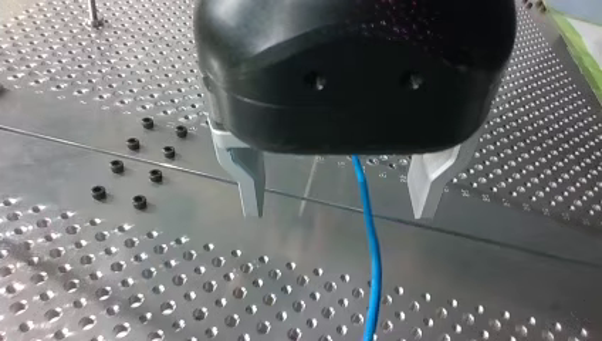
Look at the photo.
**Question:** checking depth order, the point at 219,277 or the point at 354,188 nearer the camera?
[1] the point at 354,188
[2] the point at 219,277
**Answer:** [2] the point at 219,277

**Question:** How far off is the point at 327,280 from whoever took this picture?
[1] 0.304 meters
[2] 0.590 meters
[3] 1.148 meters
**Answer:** [1] 0.304 meters

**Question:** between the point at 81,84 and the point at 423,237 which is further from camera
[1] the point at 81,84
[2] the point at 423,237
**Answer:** [1] the point at 81,84

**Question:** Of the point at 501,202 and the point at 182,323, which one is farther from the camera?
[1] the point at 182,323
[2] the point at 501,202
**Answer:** [2] the point at 501,202

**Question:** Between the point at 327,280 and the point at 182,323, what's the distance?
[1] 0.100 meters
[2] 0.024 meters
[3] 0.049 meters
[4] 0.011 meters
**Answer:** [1] 0.100 meters

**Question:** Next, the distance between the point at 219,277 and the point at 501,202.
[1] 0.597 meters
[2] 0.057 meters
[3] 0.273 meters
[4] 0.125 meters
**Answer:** [3] 0.273 meters

